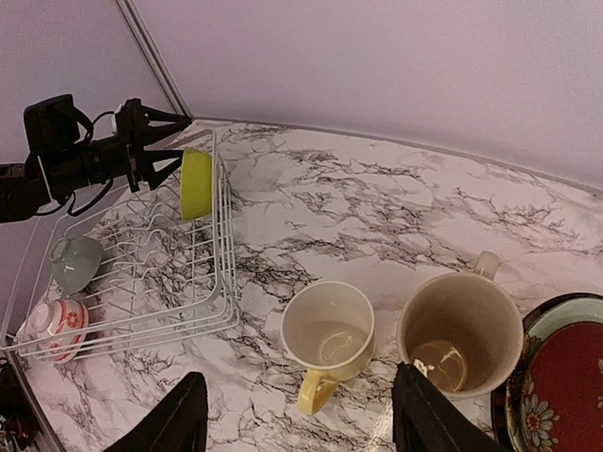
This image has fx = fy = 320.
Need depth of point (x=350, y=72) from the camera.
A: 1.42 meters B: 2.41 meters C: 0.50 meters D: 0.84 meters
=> C: 0.50 meters
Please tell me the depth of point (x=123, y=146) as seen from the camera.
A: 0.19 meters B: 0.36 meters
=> B: 0.36 meters
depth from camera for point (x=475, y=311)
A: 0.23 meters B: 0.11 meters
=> A: 0.23 meters
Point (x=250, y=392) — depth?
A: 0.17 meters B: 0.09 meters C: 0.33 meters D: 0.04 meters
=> C: 0.33 meters
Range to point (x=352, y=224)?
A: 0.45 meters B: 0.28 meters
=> A: 0.45 meters
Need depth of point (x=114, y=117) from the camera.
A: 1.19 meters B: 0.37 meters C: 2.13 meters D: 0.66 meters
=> B: 0.37 meters
